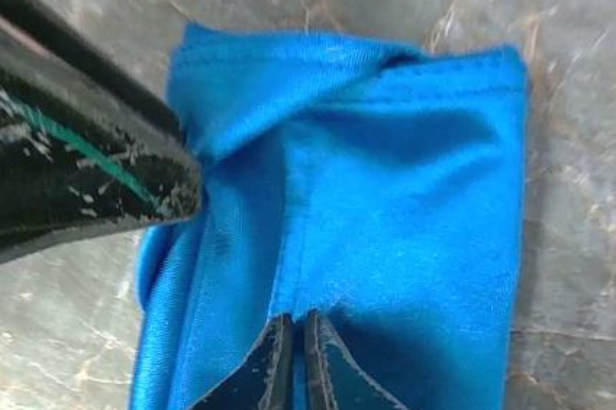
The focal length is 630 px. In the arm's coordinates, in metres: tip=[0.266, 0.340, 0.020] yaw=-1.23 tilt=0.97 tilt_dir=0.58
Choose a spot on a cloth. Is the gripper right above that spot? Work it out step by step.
Cloth: at (357, 141)
Spot straight below the gripper: (315, 325)
Offset right in the image ≈ 0.013 m
Offset up in the image ≈ 0.044 m
Image right, in the arm's axes = (cos(yaw), sin(yaw)) = (cos(-1.23), sin(-1.23)) = (0.334, -0.942)
Image up, in the arm's axes = (-sin(yaw), cos(yaw)) = (0.942, 0.334)
Move = offset right × image right + offset up × image up = 0.013 × (0.334, -0.942) + 0.044 × (0.942, 0.334) = (0.046, 0.002) m
Target = tip + move = (0.266, 0.340) + (0.046, 0.002) = (0.312, 0.342) m
Distance to move = √(0.046² + 0.002²) = 0.046 m
Lined up (within 0.02 m)? 0.046 ≥ 0.02, so no
